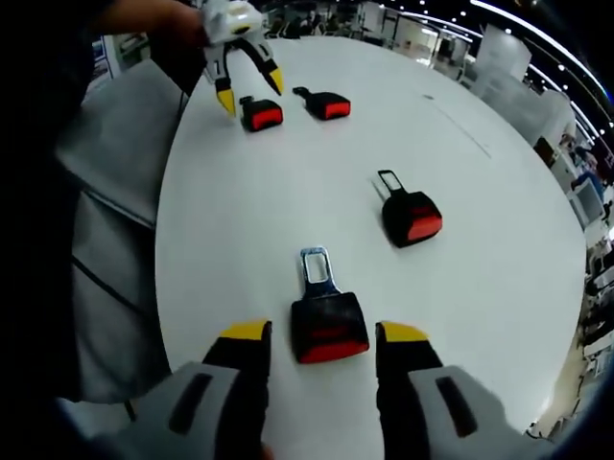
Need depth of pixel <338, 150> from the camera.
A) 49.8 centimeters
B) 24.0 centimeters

B

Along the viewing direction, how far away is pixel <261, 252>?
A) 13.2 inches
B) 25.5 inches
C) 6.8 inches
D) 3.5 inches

C

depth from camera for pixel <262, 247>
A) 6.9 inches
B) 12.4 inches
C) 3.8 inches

A

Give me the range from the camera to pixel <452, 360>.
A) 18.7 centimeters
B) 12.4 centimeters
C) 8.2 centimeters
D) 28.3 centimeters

B

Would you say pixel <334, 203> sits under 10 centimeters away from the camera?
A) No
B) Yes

A

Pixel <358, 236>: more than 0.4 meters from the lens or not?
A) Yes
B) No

B

